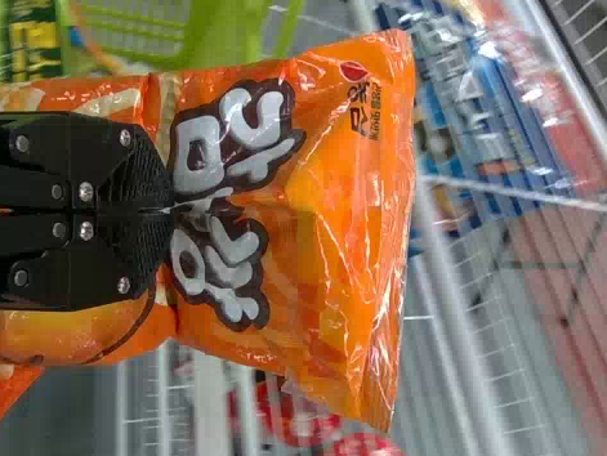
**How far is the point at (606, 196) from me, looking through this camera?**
Approximately 16.8 in.

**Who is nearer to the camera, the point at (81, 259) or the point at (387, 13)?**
It looks like the point at (81, 259) is nearer.

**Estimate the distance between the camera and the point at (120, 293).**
Approximately 5.9 in.

